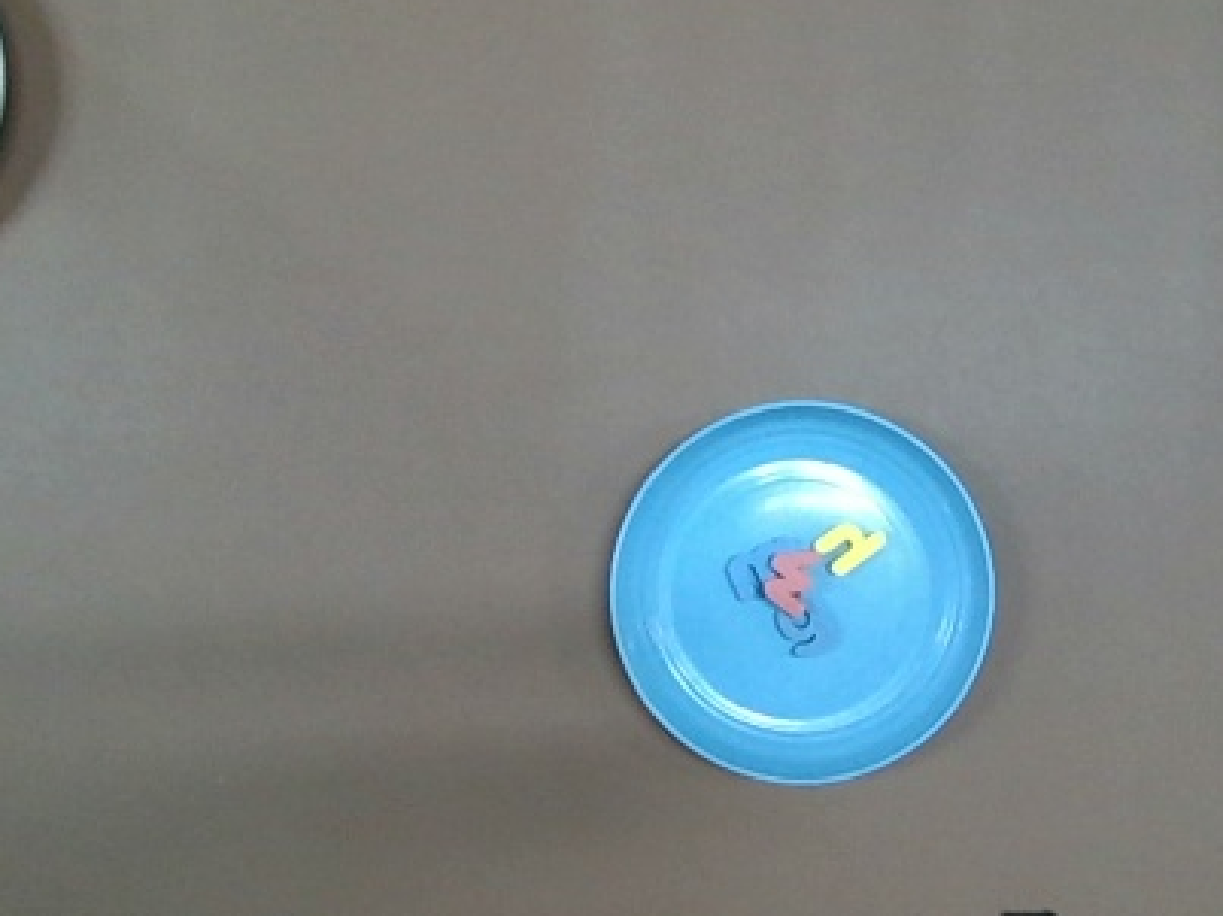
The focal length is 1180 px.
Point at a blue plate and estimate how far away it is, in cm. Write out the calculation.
Position in the image: (805, 589)
Opposite edges: (611, 592), (993, 592)
Size in the image = 993 - 611 = 382 px
Real size ≈ 19.8 cm
Distance from the camera = focal length · real size / size in the image = 1180 · 19.8 / 382 = 61.2 cm
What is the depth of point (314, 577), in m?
0.63
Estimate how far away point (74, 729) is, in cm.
63.7
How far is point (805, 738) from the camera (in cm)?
62.0
